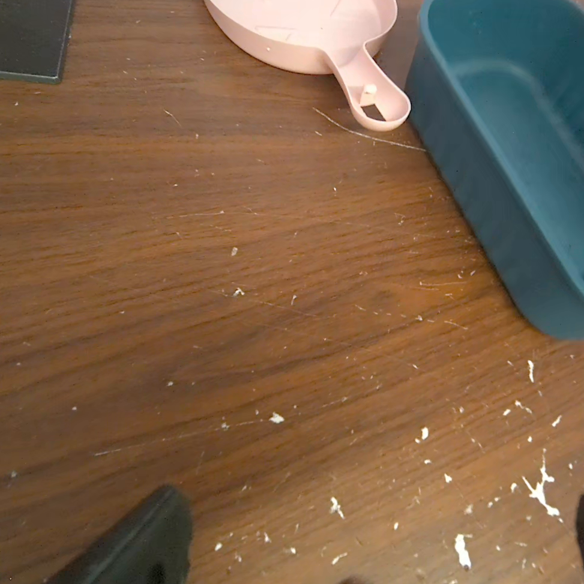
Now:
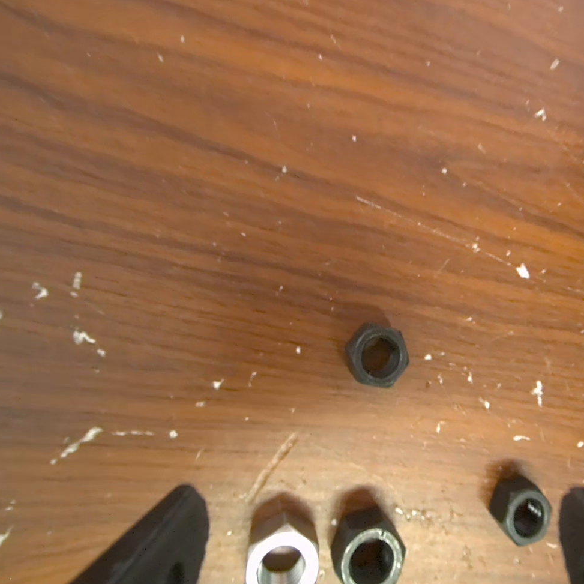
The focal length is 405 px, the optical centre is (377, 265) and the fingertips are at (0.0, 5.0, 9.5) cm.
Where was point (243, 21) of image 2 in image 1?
out of view
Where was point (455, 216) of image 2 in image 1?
[194, 413]
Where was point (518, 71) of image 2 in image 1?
[206, 272]
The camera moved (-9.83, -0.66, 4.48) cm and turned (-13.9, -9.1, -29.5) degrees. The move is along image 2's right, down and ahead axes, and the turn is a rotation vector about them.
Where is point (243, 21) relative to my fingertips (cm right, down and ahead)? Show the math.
In image 1: out of view, so can't triangulate
Depth ≈ 14.9 cm
Right of the camera ≈ -5.0 cm
Down from the camera ≈ -8.4 cm
From the fingertips = (right, down, depth) - fingertips = (-5.0, -8.4, 14.9) - (0.0, 5.0, 9.5) = (-5.0, -13.4, 5.4) cm
Between the fingers? no
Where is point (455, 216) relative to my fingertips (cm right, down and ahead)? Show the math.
In image 1: (194, 413)
Lens distortion: small
With the camera's turn undone = (194, 413) rotated by (13.9, 9.1, 29.5) degrees = (248, 225)
Parallax in x = 248 - 455 = -207 px
Pixels from centre = 248 - 377 = -129 px
Depth = (focal length · move right - pixels from centre · move ahead) / parallax = (405 · (-9.83) - (-129) · 4.48) / (-207) = (-3981.15 - (-577.92)) / (-207) = -3403.23 / (-207) = 16.4 cm
Right of the camera = (x - centre x) · depth / focal length = (455 - 377) · 16.4 / 405 = 3.2 cm
Down from the camera = (y - centre y) · depth / focal length = (216 - 265) · 16.4 / 405 = -2.0 cm
From the fingertips = (right, down, depth) - fingertips = (3.2, -2.0, 16.4) - (0.0, 5.0, 9.5) = (3.2, -7.0, 6.9) cm
Between the fingers? no
